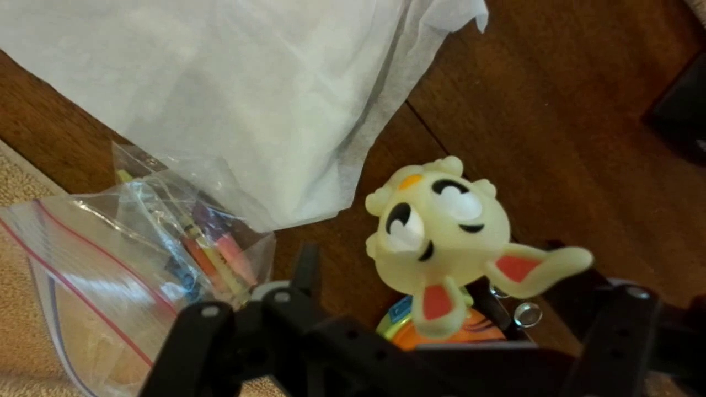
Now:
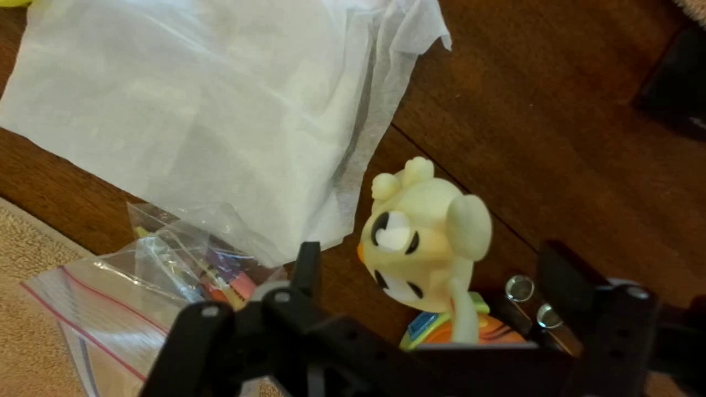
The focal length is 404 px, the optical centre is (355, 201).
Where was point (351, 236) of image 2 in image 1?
[347, 211]
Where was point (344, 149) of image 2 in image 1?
[355, 120]
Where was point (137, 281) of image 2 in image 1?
[118, 227]
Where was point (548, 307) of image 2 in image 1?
[527, 307]
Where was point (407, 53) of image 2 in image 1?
[438, 28]
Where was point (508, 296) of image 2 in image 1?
[491, 292]
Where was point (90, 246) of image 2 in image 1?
[64, 183]
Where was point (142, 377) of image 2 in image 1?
[119, 332]
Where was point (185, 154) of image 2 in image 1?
[183, 98]
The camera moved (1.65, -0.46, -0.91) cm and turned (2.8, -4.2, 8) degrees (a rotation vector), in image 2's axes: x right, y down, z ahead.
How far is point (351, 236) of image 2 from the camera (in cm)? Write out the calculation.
Same point in image 1: (347, 211)
Lens distortion: small
Corrected for the turn = (347, 211) rotated by (-2.8, 4.2, -8) degrees = (379, 230)
Parallax in x = 379 − 351 = 28 px
Pixels from centre = 379 − 355 = 24 px
Depth = (focal length × move right − pixels from centre × move ahead) / parallax = (404 × 1.65 − 24 × (-0.91)) / 28 = (666.6 − (-21.84)) / 28 = 688.44 / 28 = 24.6 cm
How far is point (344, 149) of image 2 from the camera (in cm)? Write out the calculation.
Same point in image 1: (355, 120)
Lens distortion: small
Corrected for the turn = (355, 120) rotated by (-2.8, 4.2, -8) degrees = (375, 139)
Parallax in x = 375 − 344 = 31 px
Pixels from centre = 375 − 355 = 20 px
Depth = (focal length × move right − pixels from centre × move ahead) / parallax = (404 × 1.65 − 20 × (-0.91)) / 31 = (666.6 − (-18.2)) / 31 = 684.8 / 31 = 22.1 cm
